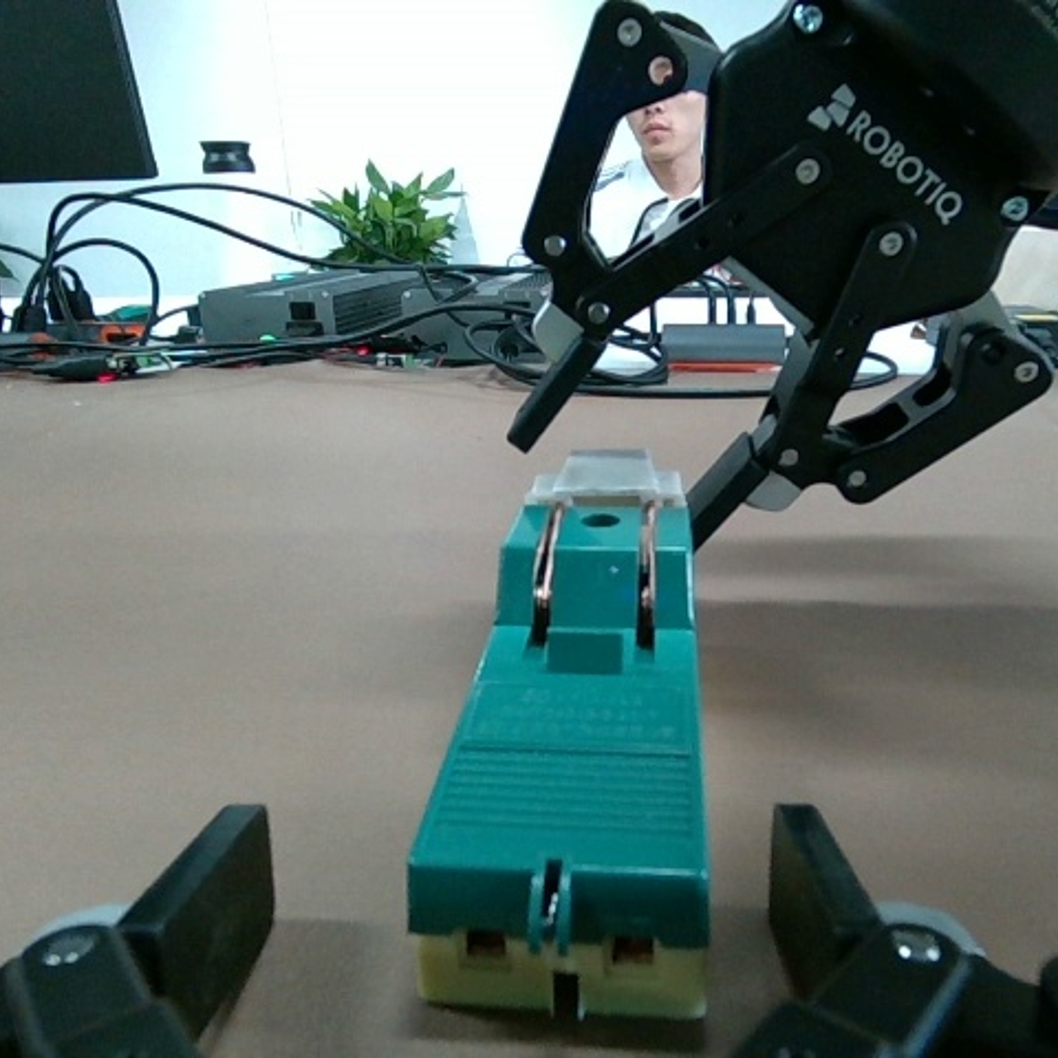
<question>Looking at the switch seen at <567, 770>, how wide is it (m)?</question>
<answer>Somewhere near 0.043 m.</answer>
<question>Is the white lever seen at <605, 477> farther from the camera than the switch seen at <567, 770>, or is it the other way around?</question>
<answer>The white lever is deeper.</answer>
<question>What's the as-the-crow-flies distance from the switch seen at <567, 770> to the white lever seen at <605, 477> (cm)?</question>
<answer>I'd say 9.5 cm.</answer>
